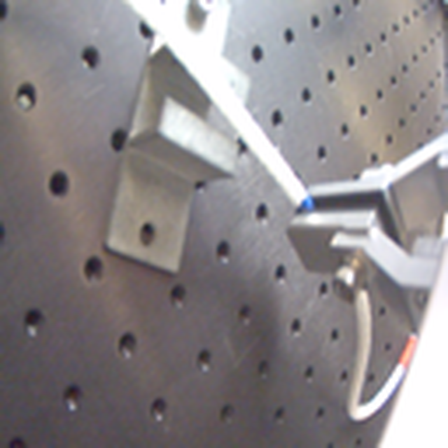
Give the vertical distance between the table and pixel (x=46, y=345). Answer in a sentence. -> Its height is 0.0cm.
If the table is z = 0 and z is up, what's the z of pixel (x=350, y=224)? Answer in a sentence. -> It's 5.9cm up.
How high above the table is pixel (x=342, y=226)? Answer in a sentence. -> It's 5.5cm up.
